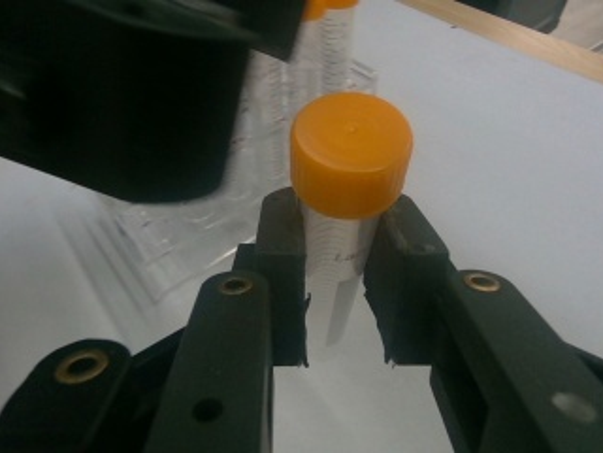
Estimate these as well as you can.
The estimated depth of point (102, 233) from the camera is 24.7 centimetres.
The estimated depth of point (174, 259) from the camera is 22.6 centimetres.
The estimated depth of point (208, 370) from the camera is 5.4 centimetres.
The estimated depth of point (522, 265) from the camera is 22.6 centimetres.
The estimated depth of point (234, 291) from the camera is 7.0 centimetres.
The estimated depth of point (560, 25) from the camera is 191.2 centimetres.
